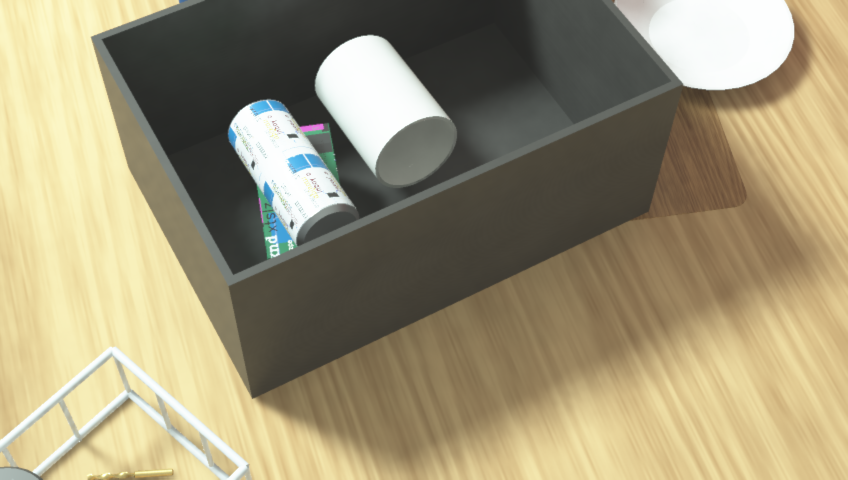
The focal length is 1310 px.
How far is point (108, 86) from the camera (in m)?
1.05
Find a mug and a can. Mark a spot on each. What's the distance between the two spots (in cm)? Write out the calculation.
Mug: pixel (384, 109), depth ≈ 105.3 cm
Can: pixel (289, 172), depth ≈ 99.3 cm
Gap in the image plane ≈ 8.8 cm
Depth gap = 105.3 − 99.3 = 6.0 cm
Total distance = √(gap in the image plane² + depth gap²) = √(8.8² + 6.0²) = 10.7 cm
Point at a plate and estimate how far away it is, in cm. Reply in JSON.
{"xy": [715, 38], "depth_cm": 125.1}
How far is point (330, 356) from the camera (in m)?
1.05
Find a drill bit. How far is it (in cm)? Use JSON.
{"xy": [134, 474], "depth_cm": 99.4}
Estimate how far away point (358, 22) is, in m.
1.16
